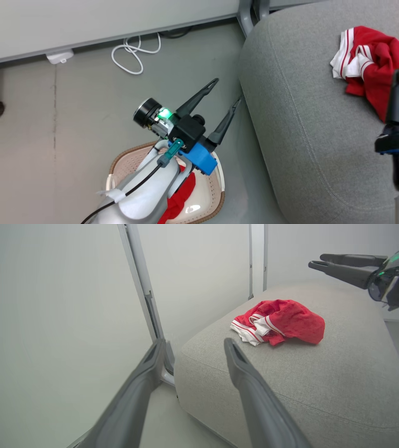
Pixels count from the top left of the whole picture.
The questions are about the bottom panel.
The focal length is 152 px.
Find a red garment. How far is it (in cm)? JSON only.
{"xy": [280, 320], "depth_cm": 35.1}
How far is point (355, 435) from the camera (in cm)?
21.8
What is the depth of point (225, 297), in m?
1.16
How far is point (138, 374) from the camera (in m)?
0.07
